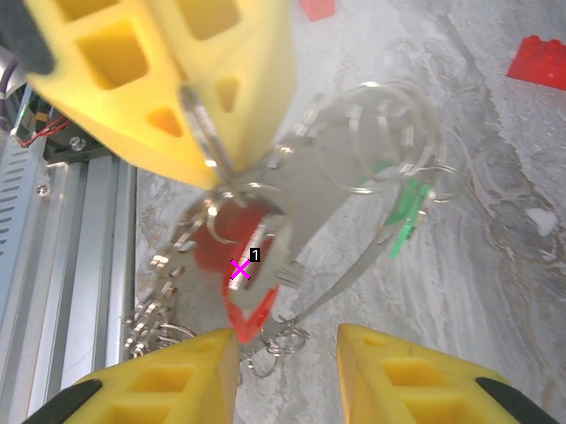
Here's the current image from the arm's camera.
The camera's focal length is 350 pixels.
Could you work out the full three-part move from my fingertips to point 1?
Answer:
left: 0.011 meters / up: 0.026 meters / back: 0.004 meters
